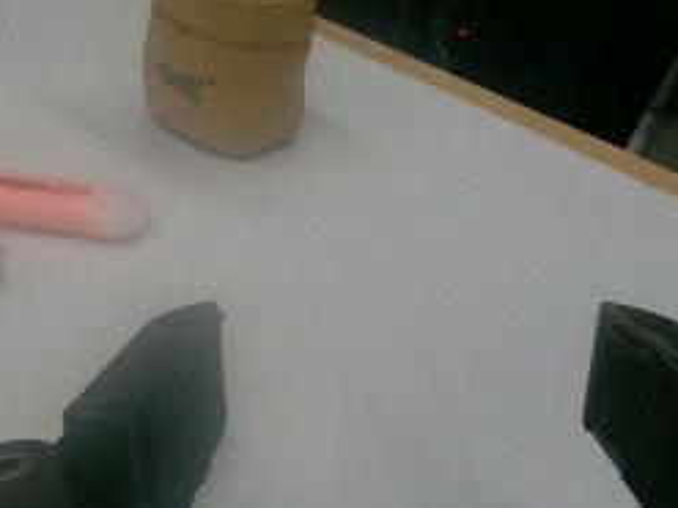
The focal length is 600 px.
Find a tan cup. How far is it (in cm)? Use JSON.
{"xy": [229, 45], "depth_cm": 25.8}
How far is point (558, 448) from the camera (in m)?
0.201
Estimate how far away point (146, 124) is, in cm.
31.6
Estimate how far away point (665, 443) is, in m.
0.080
